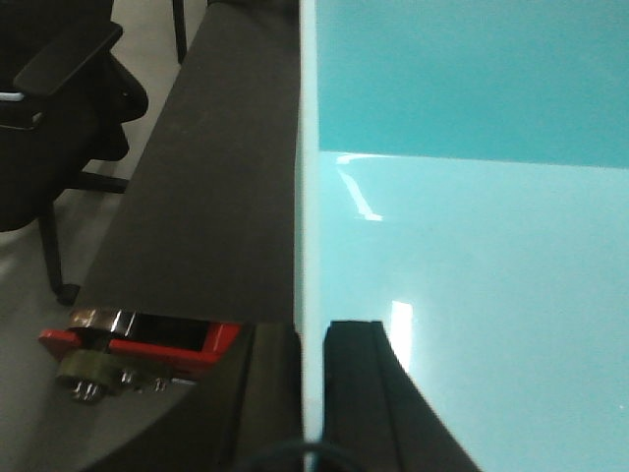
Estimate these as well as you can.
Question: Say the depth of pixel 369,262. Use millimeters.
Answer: 226

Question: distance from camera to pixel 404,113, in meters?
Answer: 0.229

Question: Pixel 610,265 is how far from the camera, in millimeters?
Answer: 229

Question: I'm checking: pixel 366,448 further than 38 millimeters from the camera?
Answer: Yes

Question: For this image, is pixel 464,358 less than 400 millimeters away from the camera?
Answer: Yes

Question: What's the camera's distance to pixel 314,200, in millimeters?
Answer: 115

